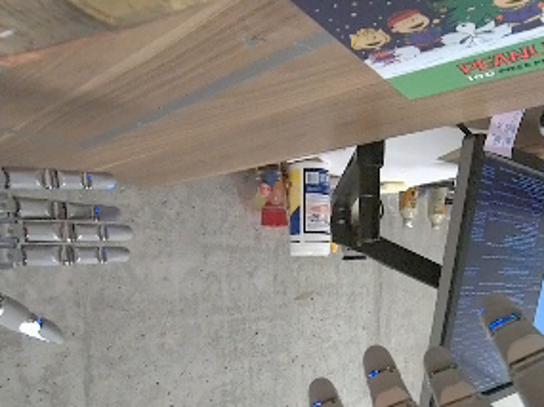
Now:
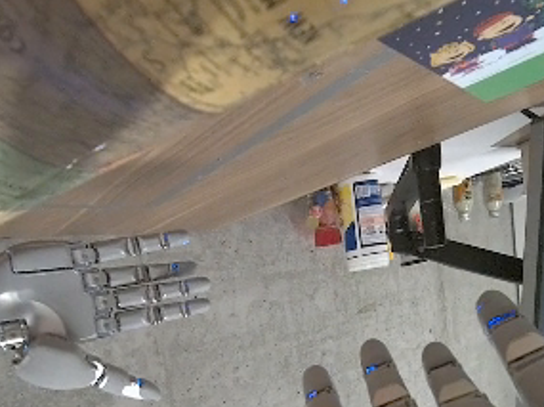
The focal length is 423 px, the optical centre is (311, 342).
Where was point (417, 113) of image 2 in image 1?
[359, 105]
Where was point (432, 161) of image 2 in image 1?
[374, 158]
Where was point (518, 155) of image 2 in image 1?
[456, 171]
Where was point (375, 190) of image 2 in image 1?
[323, 179]
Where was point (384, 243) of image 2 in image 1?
[326, 233]
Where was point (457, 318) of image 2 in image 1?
[390, 319]
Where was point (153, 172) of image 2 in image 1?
[88, 108]
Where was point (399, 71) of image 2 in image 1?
[340, 56]
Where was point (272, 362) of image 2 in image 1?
[201, 333]
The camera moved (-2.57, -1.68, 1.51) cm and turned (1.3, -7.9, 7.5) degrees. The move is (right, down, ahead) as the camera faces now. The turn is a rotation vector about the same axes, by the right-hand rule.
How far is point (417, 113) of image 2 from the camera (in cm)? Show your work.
Match in image 1: (359, 105)
Lens distortion: small, but non-square pixels can throw off triangulation
Estimated depth ≈ 44.6 cm
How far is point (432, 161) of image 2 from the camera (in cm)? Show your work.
Match in image 1: (374, 158)
Lens distortion: small, but non-square pixels can throw off triangulation
Estimated depth ≈ 63.7 cm
